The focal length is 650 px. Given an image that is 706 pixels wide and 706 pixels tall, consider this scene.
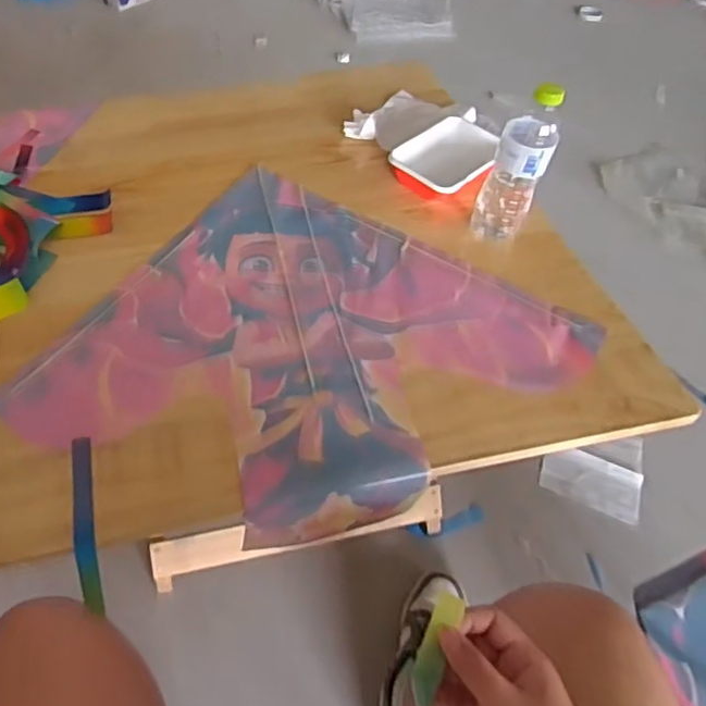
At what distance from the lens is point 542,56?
2.11 m

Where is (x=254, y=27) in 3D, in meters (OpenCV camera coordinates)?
(-0.332, -1.117, 2.061)

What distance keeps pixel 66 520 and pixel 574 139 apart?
1549 mm

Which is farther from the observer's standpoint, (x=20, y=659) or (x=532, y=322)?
(x=532, y=322)

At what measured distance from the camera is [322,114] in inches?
40.39

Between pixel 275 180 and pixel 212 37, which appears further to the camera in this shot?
pixel 212 37

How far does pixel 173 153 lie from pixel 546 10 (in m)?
1.83

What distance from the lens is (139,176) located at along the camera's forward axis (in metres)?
0.92

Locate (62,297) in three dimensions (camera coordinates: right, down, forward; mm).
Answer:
(-372, -69, 780)

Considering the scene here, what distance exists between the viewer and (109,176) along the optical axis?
35.85 inches

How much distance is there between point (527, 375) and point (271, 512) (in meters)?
0.34

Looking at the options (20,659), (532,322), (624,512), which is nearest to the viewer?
(20,659)

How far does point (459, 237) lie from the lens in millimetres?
953

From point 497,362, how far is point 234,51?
1631 millimetres

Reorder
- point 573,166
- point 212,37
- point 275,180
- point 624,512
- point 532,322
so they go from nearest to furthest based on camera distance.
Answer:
point 532,322
point 275,180
point 624,512
point 573,166
point 212,37

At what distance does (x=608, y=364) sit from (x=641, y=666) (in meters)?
0.34

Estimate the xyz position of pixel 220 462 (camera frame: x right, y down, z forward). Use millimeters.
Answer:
(-144, 112, 701)

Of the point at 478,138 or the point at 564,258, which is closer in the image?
the point at 564,258

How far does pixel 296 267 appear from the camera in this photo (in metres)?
0.86

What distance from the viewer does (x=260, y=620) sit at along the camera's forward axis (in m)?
1.06

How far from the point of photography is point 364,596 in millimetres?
1140

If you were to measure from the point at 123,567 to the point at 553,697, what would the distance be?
0.74m

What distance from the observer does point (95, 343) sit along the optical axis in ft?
2.48
